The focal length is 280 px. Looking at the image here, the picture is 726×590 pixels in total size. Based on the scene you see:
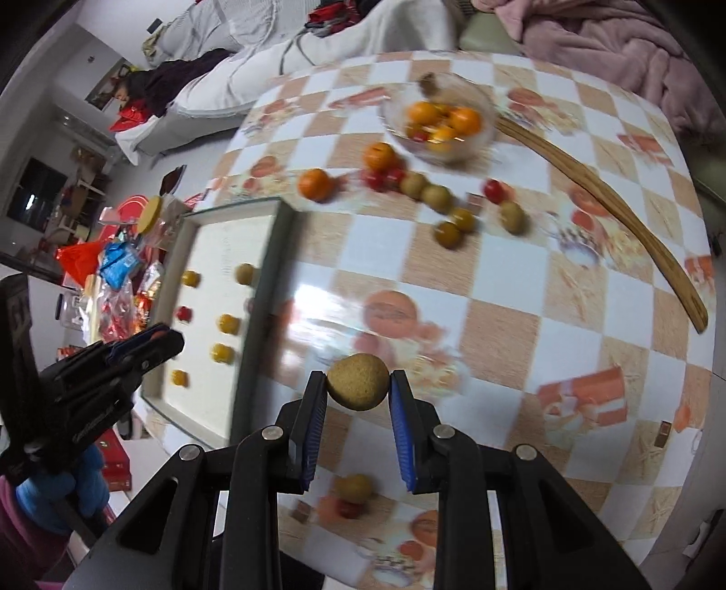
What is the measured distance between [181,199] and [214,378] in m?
1.720

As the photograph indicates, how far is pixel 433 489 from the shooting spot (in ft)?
0.216

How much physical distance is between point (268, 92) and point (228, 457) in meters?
0.636

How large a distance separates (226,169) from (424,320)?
41.4 cm

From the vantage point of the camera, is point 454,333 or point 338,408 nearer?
point 454,333

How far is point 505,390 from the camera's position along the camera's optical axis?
19.6 centimetres

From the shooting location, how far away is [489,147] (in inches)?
9.63

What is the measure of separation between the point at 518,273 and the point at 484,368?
0.087 meters

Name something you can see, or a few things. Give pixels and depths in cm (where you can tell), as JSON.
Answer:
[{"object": "tray", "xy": [267, 281], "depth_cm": 28.1}, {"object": "round tan fruit", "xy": [359, 382], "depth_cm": 10.9}, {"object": "checkered table", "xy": [499, 326], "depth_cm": 20.9}, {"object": "long wooden stick", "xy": [635, 224]}]

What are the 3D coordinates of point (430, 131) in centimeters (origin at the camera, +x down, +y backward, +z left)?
(-19.4, -25.2, -8.1)

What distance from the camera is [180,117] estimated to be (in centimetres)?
111.1

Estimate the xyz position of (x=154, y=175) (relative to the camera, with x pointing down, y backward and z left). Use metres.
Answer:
(-1.245, -1.860, 1.861)

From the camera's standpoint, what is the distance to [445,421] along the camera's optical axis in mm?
208

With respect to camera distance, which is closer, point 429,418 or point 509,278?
point 429,418

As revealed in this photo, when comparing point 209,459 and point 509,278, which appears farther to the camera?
point 509,278

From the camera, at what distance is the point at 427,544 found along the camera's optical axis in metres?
0.179

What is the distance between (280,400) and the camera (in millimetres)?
266

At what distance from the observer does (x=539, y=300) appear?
0.656 feet
